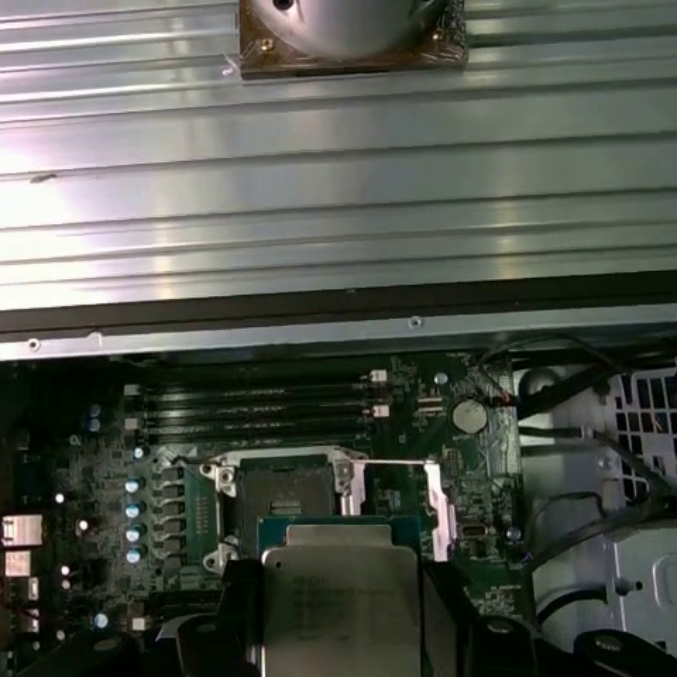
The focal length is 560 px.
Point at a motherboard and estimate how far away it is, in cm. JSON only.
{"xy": [150, 478], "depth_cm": 34.1}
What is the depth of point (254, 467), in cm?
33.9
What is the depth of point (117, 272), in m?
0.389
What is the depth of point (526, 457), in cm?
35.0
